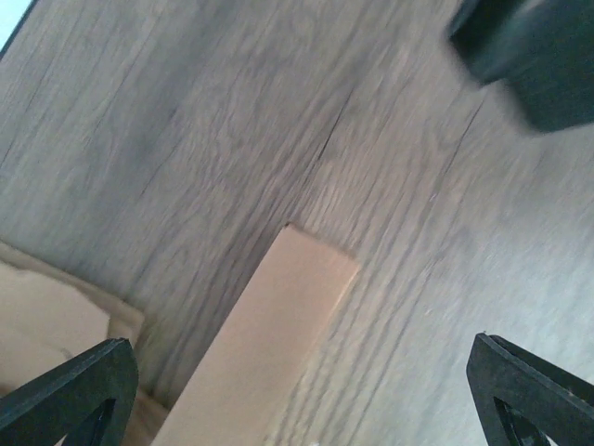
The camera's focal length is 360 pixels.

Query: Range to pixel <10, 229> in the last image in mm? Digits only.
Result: 366
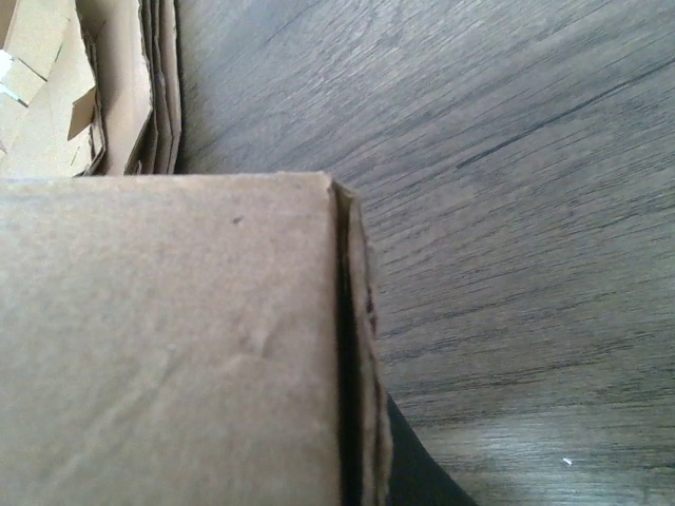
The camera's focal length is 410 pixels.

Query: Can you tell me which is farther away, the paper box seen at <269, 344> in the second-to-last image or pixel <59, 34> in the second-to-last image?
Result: pixel <59, 34> in the second-to-last image
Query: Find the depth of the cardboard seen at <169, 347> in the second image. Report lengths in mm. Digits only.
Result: 53
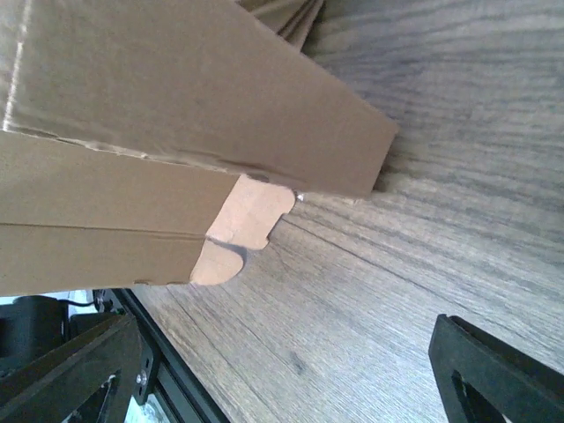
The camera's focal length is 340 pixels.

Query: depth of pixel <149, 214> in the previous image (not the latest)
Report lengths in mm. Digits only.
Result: 64
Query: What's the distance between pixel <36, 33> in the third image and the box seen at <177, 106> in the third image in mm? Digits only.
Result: 36
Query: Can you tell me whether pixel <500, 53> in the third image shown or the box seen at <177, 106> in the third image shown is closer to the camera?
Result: box seen at <177, 106> in the third image shown
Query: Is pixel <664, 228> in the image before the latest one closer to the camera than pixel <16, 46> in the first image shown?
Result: yes
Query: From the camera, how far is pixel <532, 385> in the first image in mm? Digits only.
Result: 70
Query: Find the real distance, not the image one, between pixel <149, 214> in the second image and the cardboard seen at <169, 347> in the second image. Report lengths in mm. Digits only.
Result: 23
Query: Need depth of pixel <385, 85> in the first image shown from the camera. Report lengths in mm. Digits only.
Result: 322
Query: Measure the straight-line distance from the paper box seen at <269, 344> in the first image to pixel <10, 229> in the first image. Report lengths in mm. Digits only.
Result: 330
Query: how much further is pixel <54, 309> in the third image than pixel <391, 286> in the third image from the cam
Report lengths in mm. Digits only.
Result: 182
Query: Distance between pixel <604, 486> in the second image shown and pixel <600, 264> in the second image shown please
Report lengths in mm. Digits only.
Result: 60
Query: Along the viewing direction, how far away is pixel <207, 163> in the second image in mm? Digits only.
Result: 280
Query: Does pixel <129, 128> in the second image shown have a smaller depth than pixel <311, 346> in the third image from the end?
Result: no
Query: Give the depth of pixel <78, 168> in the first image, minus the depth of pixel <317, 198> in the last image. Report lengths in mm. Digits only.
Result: 114
